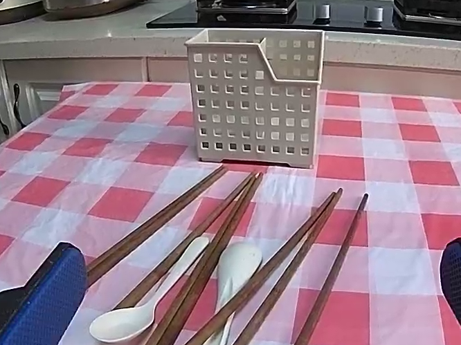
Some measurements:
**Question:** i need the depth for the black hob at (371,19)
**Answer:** Approximately 78.5cm.

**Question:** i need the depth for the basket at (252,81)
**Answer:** Approximately 46.3cm.

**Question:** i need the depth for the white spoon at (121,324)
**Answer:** Approximately 27.6cm.

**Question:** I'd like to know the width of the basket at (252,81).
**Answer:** It's about 14.1cm across.

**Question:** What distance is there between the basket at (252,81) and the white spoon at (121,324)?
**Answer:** I'd say 28.5cm.

